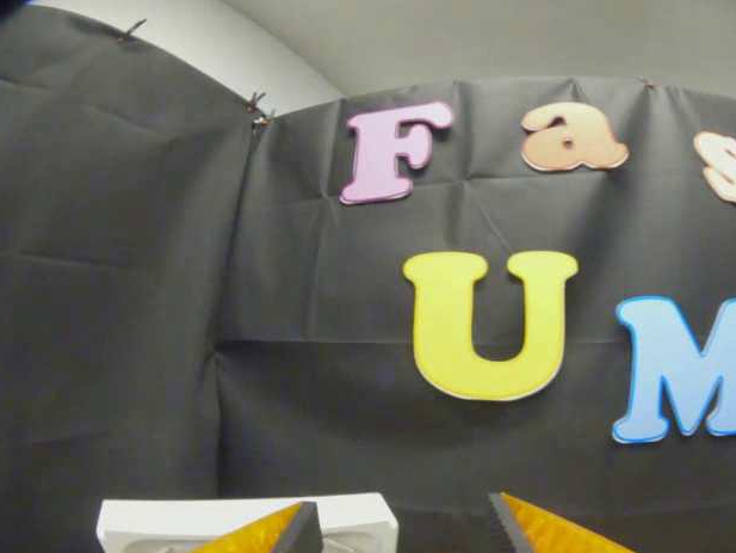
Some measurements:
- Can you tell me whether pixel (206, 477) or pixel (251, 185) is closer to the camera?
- Pixel (206, 477).
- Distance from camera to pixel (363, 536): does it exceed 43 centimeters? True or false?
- False.
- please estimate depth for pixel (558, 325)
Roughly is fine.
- 66 centimeters.
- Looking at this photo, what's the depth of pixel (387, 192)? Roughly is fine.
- 94 centimeters.
